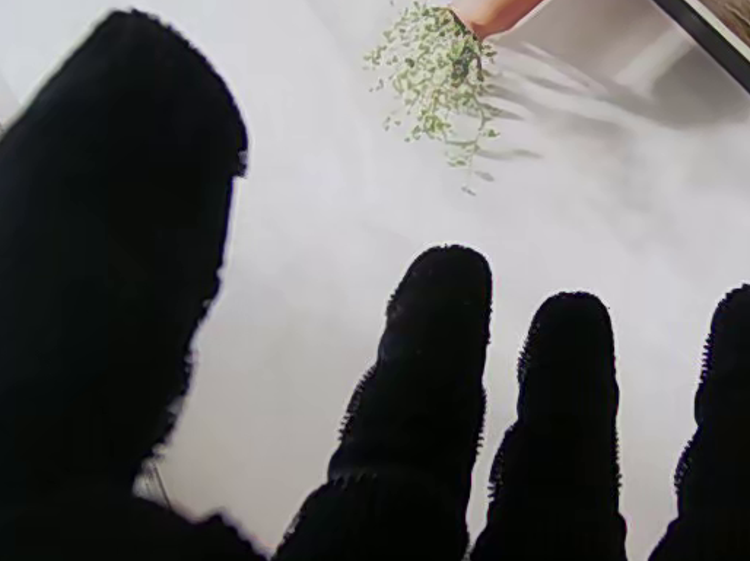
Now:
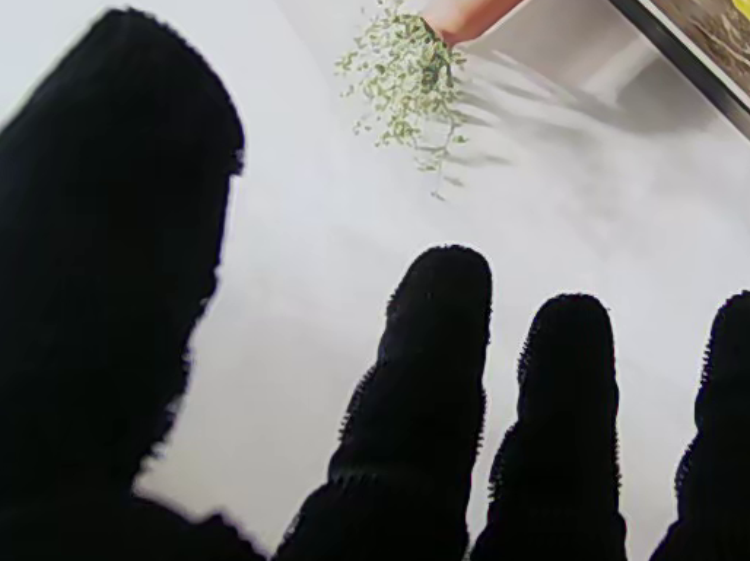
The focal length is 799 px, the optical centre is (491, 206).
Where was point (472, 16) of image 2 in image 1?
[502, 8]
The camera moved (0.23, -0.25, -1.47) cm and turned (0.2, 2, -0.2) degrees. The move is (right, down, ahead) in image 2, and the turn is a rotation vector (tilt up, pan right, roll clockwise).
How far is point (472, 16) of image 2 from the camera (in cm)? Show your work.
In image 1: (502, 8)
Lens distortion: small
Without the rotation = (502, 8) rotated by (-0.2, -2, 0.2) degrees = (475, 11)
Disparity in y = 11 - 16 = -5 px, too small to triangulate
Estimated depth: about 81.4 cm
